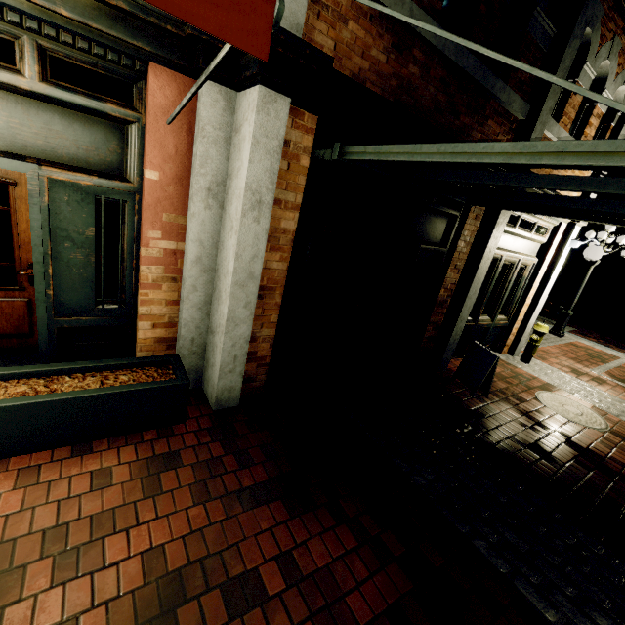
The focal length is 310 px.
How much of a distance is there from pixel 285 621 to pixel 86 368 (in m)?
2.49

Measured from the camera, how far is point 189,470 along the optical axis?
2.66 meters

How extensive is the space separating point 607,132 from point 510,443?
6213mm

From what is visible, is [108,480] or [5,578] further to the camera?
[108,480]

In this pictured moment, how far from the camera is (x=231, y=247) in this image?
116 inches

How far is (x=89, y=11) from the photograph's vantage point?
2189mm

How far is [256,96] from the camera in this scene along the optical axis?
248 cm

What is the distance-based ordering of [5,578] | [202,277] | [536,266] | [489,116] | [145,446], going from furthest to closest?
[536,266] > [489,116] > [202,277] > [145,446] > [5,578]

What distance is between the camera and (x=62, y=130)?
254 centimetres

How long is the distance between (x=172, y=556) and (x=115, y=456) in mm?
1019

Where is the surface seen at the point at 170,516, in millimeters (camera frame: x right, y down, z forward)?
(-1035, 1483, 2275)

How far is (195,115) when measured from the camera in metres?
2.80

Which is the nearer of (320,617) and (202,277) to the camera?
(320,617)

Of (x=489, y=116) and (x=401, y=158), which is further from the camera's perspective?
(x=489, y=116)

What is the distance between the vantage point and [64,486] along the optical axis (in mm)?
2309

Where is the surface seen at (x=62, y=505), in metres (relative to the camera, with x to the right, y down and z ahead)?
(-1.75, 1.35, 2.19)

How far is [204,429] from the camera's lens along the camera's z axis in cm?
315

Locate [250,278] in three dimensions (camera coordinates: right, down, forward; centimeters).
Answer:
(-60, -33, 305)

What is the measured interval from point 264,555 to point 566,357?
9499mm

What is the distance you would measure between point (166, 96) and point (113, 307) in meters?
2.04

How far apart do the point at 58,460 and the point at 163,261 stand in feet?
6.20

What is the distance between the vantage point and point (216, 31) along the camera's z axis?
3.59ft

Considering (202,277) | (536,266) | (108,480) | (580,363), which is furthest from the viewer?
(580,363)
